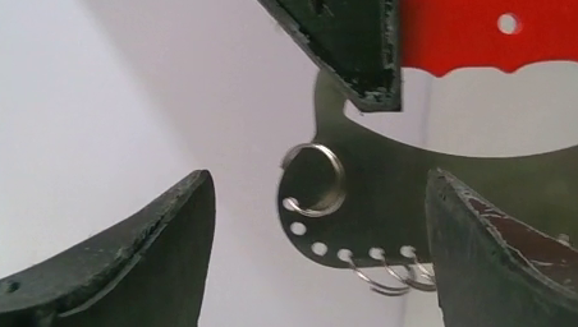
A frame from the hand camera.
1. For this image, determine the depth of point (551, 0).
approximately 154 mm
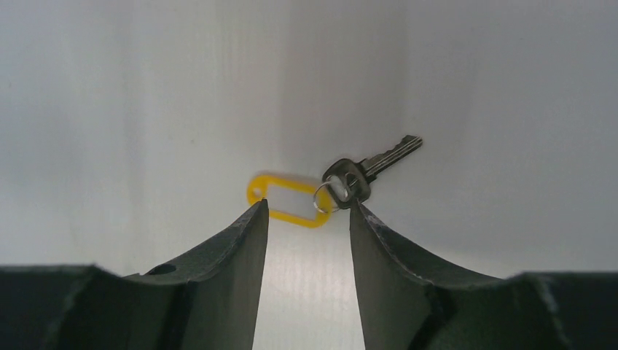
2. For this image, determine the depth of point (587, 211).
approximately 142 mm
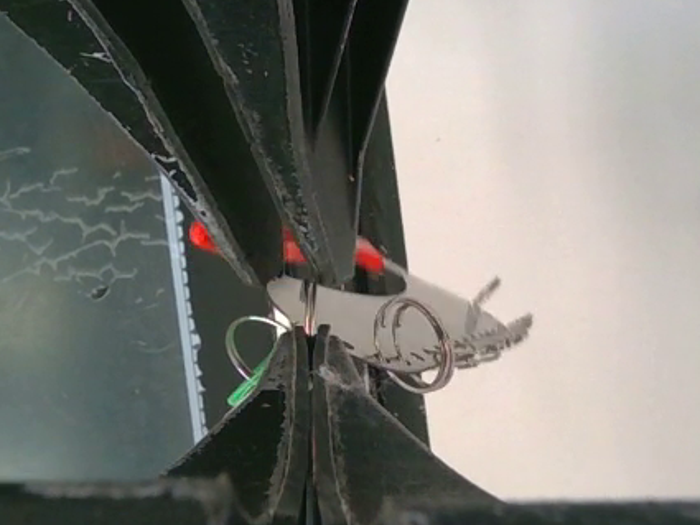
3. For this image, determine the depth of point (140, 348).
approximately 501 mm
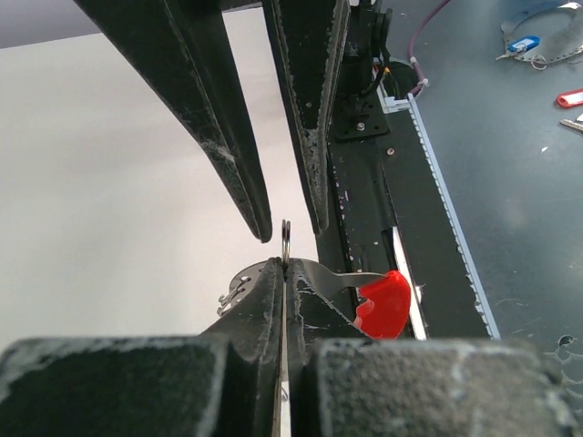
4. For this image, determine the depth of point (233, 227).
approximately 474 mm
